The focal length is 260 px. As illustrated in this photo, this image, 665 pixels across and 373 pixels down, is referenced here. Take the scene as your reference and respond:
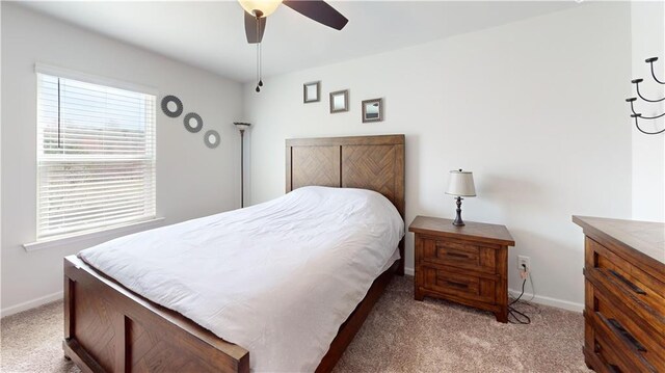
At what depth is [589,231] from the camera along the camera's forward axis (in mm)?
1418

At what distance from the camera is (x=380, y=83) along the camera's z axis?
2855mm

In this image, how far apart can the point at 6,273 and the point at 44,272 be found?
0.21 m

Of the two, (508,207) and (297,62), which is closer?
(508,207)

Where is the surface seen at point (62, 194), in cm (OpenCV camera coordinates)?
(-233, 7, 227)

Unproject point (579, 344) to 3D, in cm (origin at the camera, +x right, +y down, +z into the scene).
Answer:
(158, 101, 168)

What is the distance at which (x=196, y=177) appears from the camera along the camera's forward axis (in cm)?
333

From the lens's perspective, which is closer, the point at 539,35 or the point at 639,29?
the point at 639,29

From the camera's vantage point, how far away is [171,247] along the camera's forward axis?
1476 mm

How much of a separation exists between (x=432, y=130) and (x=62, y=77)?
332cm

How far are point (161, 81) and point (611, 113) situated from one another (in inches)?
163

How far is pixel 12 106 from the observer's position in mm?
2002

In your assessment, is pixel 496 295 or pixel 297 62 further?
pixel 297 62

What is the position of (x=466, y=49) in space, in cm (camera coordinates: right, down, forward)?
(124, -127, 244)

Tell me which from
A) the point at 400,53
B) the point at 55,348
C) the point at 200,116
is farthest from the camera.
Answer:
the point at 200,116

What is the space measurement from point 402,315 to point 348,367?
680mm

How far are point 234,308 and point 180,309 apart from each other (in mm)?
232

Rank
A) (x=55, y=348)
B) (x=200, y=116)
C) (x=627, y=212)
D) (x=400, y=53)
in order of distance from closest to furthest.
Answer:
1. (x=55, y=348)
2. (x=627, y=212)
3. (x=400, y=53)
4. (x=200, y=116)

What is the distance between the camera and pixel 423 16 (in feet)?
7.07

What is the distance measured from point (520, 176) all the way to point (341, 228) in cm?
163

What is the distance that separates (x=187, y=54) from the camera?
2.87m

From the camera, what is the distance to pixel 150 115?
287cm

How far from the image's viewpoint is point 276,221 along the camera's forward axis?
83.6 inches
